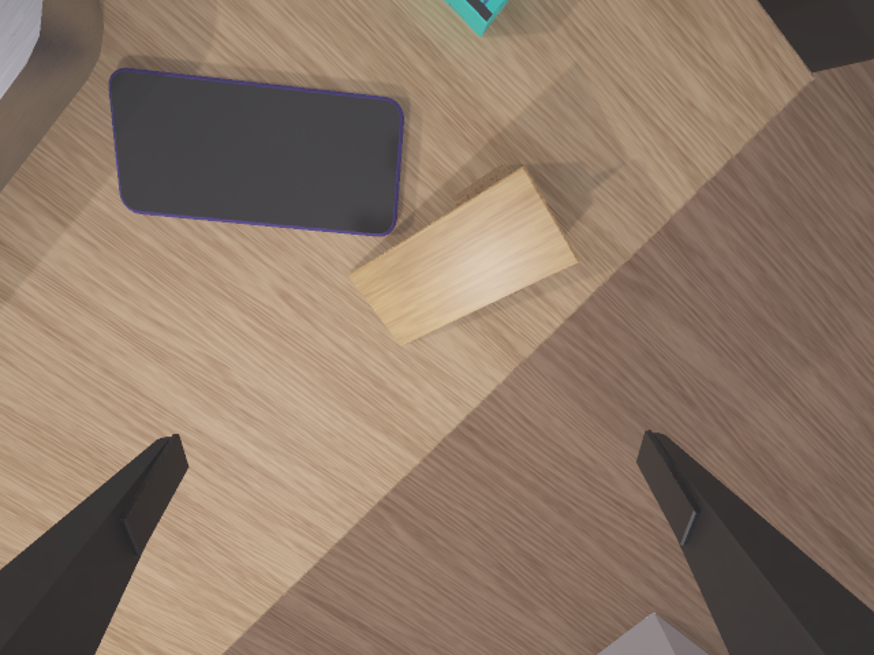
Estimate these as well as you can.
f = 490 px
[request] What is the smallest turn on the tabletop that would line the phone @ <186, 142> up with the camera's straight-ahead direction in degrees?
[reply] 79°
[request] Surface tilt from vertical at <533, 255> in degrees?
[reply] 67°
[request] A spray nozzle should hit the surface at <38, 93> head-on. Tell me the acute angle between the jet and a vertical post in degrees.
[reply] 90°
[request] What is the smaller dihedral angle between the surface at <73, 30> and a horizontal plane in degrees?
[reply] 90°
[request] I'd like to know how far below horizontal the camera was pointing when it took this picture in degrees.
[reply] 71°
